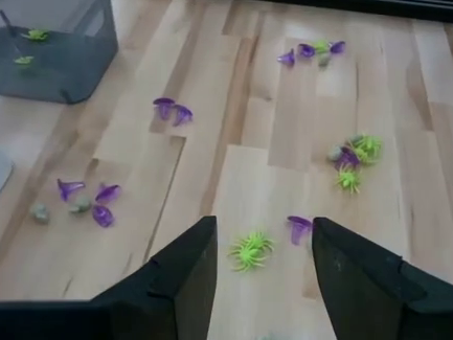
<question>Drag the purple trinket horizontally toward the nearest side edge of the frame. Which of its sides is at the back, left or right?</question>
<answer>left</answer>
<question>When the purple trinket is dragged toward the photo's centre, which side of it leads, right or left?</question>
<answer>left</answer>
